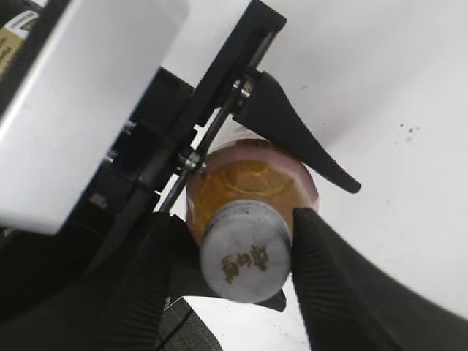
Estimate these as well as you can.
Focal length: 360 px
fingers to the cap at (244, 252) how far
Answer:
The gap is 0.5 in.
